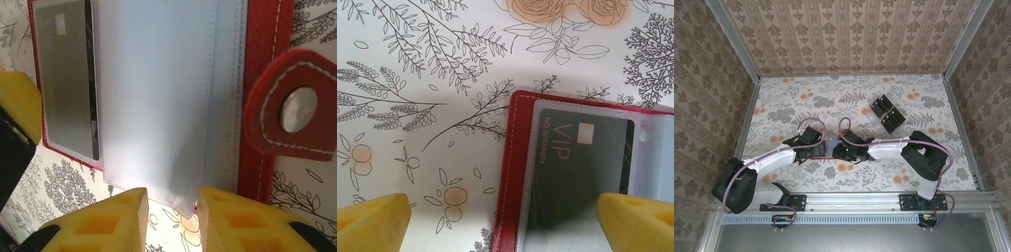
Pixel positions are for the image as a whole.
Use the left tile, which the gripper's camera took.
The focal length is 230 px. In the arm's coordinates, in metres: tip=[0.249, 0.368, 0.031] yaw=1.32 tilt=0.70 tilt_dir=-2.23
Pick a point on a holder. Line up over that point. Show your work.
Holder: at (269, 36)
Where the gripper would land: (187, 186)
Error right in the image ≈ 0.031 m
Error up in the image ≈ 0.061 m
Image right, in the arm's axes = (cos(yaw), sin(yaw)) = (cos(1.32), sin(1.32)) = (0.248, 0.969)
Image up, in the arm's axes = (-sin(yaw), cos(yaw)) = (-0.969, 0.248)
Move = error right × image right + error up × image up = 0.031 × (0.248, 0.969) + 0.061 × (-0.969, 0.248) = (-0.051, 0.045) m
Goal = tip + move = (0.249, 0.368) + (-0.051, 0.045) = (0.198, 0.413) m
Length of the move = √((-0.051)² + 0.045²) = 0.068 m
Lined up before the move (within 0.02 m)? 0.068 ≥ 0.02, so no
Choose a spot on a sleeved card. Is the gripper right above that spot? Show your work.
Sleeved card: at (66, 73)
Where the gripper would land: (187, 186)
Error right in the image ≈ -0.080 m
Error up in the image ≈ 0.049 m
Image right, in the arm's axes = (cos(yaw), sin(yaw)) = (cos(1.32), sin(1.32)) = (0.248, 0.969)
Image up, in the arm's axes = (-sin(yaw), cos(yaw)) = (-0.969, 0.248)
Move = error right × image right + error up × image up = -0.080 × (0.248, 0.969) + 0.049 × (-0.969, 0.248) = (-0.067, -0.065) m
Goal = tip + move = (0.249, 0.368) + (-0.067, -0.065) = (0.182, 0.303) m
Length of the move = √((-0.067)² + (-0.065)²) = 0.093 m
Lined up (within 0.02 m)? 0.093 ≥ 0.02, so no
